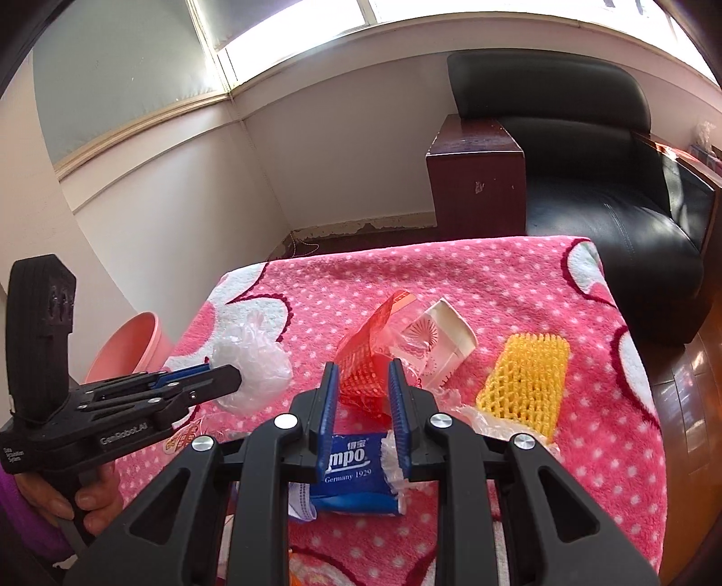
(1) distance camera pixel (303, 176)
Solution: I'd estimate 131.1 cm.
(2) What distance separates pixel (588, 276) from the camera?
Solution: It's about 20.5 cm away.
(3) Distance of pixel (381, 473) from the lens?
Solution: 13.5 cm or so.
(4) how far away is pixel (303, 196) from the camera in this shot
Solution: Pixel (303, 196) sits about 140.1 cm away.
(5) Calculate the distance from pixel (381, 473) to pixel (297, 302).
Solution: Close to 22.7 cm.
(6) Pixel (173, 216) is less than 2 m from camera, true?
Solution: Yes
